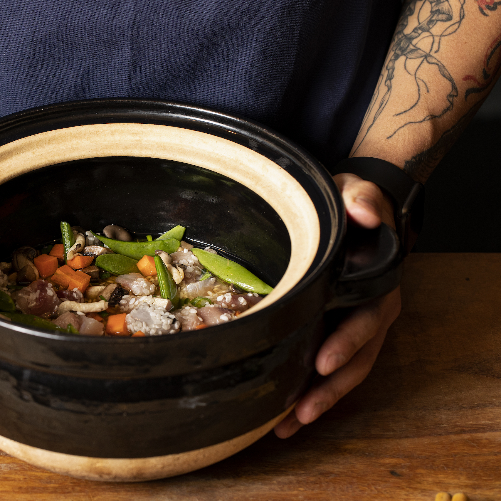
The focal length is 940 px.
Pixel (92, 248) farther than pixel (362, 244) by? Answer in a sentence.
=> I'd say 4.3 inches.
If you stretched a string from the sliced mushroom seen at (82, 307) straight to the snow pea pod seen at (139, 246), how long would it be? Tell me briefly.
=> Best guess: 2.7 inches.
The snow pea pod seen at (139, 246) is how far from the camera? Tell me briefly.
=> 23.7 inches, roughly.
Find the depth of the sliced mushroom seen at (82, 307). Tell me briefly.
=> Looks like 21.9 inches.
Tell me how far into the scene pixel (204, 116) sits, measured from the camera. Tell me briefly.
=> 22.6 inches from the camera.
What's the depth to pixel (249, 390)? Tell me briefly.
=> Maybe 18.0 inches.
